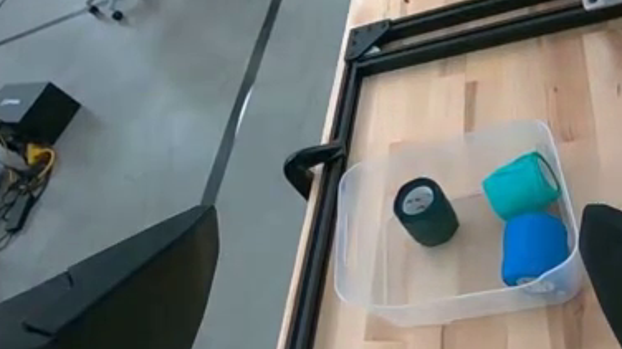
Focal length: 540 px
How far laterally do the gripper fingers have to travel to be aligned with the blue roll at column 535, row 232? Round it.
Right 14 centimeters

to reach the teal-green bandage roll at column 523, row 189 do the jaws go right? (Y/N)
Y

Should the TCP slide left or right to align with the dark green roll at column 424, row 210?
Right

What is the up/down distance the TCP must travel in the tool frame to align with the blue roll at column 535, row 232? Round it.
Down 17 centimeters

How far is the teal-green bandage roll at column 523, row 189 beyond where the jaws currently end, along the gripper axis? Round it.
Approx. 31 centimeters

how much further forward from the gripper tips to the blue roll at column 535, row 232
Round it.
Approx. 28 centimeters

